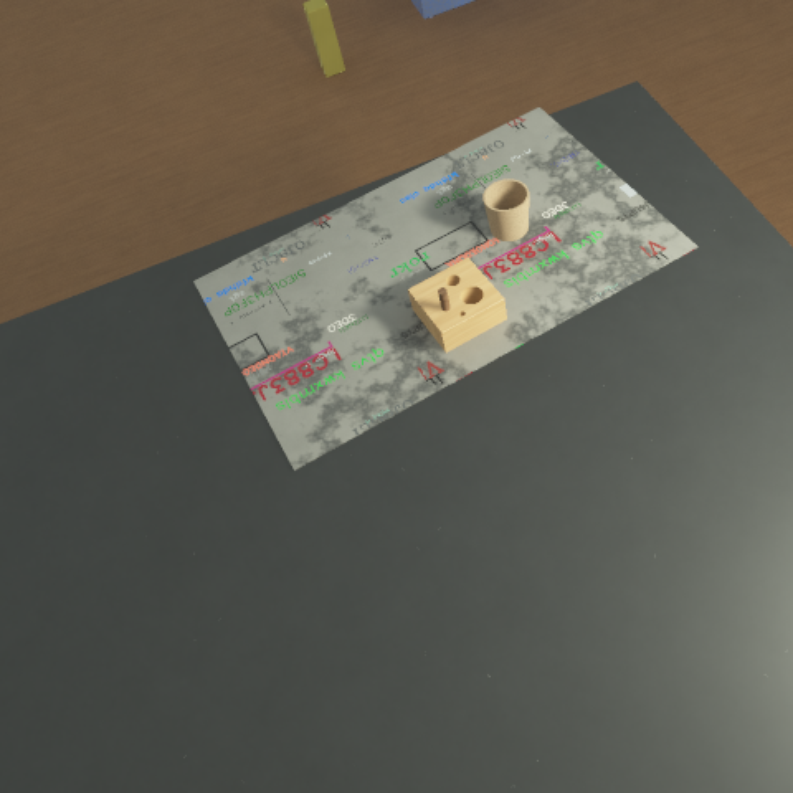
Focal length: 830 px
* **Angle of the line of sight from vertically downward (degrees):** 36
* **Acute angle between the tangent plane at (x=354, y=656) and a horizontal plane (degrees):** 0
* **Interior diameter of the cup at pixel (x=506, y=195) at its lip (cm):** 4.4
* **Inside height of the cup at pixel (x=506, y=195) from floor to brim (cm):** 3.9
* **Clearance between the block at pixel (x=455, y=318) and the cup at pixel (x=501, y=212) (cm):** 5.6
